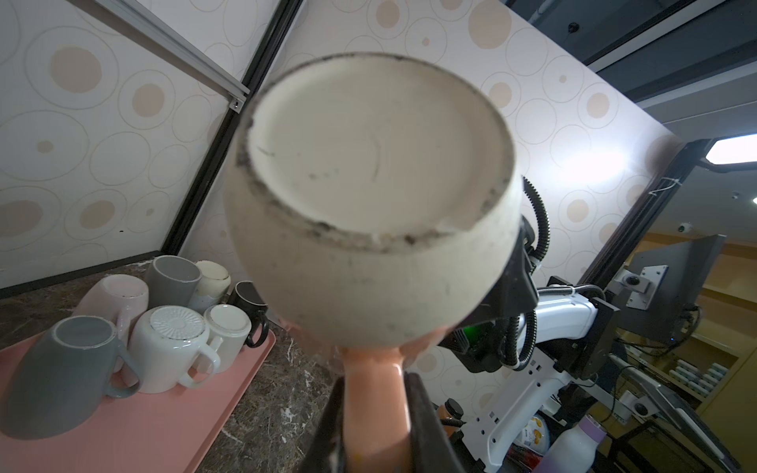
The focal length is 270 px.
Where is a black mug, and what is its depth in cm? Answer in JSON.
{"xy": [245, 298], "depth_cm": 52.8}
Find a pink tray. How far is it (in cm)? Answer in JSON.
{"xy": [146, 432], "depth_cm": 34.1}
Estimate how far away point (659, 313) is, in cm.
59.2
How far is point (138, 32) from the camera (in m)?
0.388
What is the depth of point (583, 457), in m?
0.621
